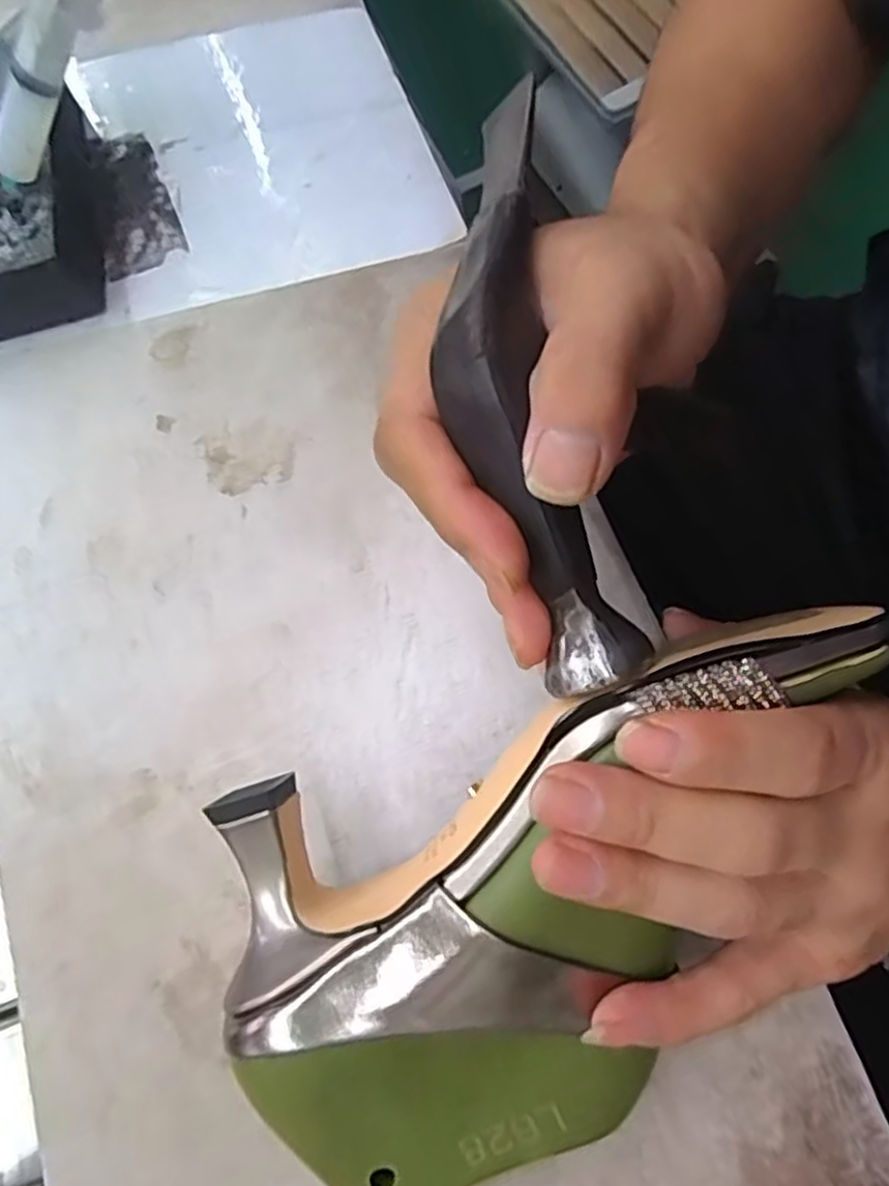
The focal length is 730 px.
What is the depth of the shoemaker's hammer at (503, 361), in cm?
18.5
